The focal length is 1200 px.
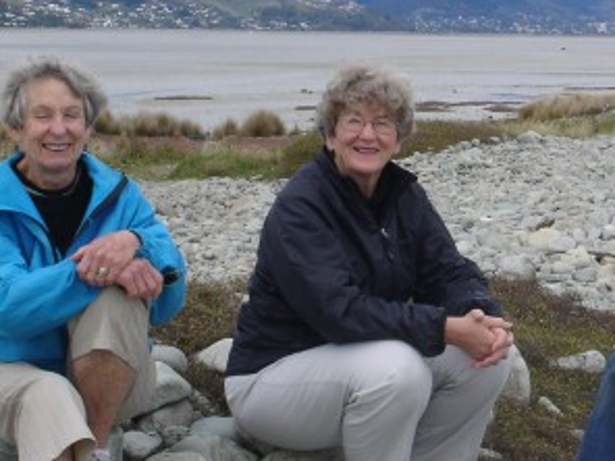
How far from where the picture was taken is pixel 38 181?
5.04 meters

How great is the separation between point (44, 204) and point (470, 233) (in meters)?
8.79

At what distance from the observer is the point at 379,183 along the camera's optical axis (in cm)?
507

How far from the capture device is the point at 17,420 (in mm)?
4767

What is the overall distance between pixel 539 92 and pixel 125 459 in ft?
193

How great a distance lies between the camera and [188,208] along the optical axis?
19.3m

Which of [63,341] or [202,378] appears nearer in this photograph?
[63,341]

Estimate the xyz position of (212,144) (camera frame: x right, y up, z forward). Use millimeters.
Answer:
(-2266, 2101, 29593)

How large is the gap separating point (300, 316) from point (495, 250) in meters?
7.48

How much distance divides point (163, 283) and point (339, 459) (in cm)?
133

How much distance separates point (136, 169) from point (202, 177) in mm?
2182

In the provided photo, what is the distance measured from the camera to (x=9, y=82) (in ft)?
16.2

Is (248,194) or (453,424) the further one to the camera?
(248,194)

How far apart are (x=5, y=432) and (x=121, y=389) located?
19.6 inches

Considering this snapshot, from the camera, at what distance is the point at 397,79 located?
4.89m

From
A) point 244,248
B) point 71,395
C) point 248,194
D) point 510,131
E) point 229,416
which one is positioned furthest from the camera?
point 510,131

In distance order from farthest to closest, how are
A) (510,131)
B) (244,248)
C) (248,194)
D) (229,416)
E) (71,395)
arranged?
(510,131) → (248,194) → (244,248) → (229,416) → (71,395)

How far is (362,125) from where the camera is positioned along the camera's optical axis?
4809 mm

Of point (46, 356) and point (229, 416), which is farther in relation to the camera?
point (229, 416)

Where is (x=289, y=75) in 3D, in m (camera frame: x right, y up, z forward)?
(-1.10, 10.03, 78.21)

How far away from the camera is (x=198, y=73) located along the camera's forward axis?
80.0 meters

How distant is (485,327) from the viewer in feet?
15.7

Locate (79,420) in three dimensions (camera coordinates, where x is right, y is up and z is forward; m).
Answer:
(-0.84, -0.70, 4.61)
